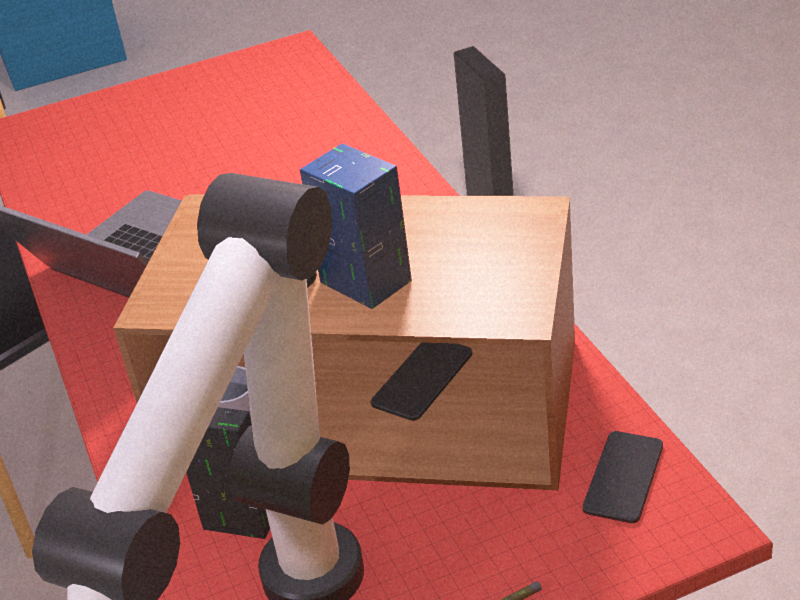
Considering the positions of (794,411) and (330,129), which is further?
(794,411)

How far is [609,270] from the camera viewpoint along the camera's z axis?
3065mm

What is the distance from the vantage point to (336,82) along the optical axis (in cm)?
249.7

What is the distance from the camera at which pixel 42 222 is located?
1.84 metres

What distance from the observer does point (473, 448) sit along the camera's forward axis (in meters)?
1.66

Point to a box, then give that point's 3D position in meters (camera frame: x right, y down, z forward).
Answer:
(362,225), at (-0.042, -0.083, 1.468)

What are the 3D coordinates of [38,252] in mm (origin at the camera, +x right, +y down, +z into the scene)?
(-558, -73, 2031)

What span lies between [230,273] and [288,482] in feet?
0.86

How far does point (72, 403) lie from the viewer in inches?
72.19

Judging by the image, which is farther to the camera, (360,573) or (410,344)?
(410,344)

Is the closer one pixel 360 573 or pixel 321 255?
pixel 321 255

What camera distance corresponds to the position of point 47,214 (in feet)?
7.33

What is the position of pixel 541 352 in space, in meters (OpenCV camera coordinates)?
(0.193, 0.072, 1.796)

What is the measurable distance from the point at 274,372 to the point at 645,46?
284.3cm

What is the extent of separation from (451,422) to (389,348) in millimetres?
181

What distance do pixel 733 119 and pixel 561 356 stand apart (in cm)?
212.5

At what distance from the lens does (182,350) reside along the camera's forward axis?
122.8 cm

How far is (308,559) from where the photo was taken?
1.47 meters
